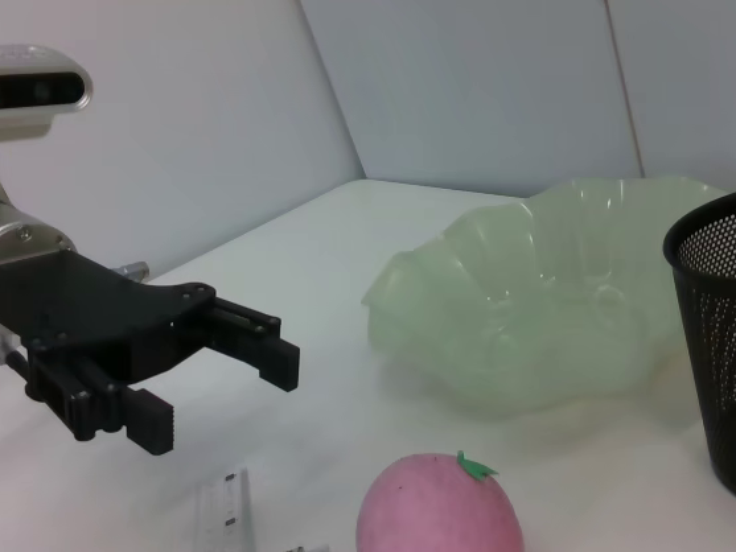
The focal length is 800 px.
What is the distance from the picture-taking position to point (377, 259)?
2.266 feet

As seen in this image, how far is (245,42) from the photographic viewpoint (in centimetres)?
85.6

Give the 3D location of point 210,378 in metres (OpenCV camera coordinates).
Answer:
(-0.114, 0.075, 0.585)

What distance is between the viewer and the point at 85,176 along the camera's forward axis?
812 millimetres

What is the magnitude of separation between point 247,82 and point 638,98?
1.467ft

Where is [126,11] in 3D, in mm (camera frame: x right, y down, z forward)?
(-237, -260, 795)

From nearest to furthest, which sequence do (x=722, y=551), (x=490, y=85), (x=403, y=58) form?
(x=722, y=551) < (x=490, y=85) < (x=403, y=58)

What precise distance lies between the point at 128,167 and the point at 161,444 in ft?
1.913

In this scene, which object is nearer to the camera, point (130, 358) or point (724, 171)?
point (130, 358)

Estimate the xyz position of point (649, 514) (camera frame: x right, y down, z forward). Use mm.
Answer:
(114, 97, 326)

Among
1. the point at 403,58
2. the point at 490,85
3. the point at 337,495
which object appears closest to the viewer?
the point at 337,495

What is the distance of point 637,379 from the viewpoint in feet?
1.321

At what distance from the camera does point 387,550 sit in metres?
0.281

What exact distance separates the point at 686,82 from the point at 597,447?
277mm

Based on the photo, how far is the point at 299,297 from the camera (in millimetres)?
667

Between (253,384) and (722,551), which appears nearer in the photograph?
(722,551)

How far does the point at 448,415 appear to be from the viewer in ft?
1.438

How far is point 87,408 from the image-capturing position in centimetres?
29.9

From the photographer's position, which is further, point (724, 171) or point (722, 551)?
point (724, 171)

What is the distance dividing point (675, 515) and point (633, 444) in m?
0.050

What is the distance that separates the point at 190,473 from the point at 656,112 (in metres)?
0.392

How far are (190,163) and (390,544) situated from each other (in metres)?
0.646

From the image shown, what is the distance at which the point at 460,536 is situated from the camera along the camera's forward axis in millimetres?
278
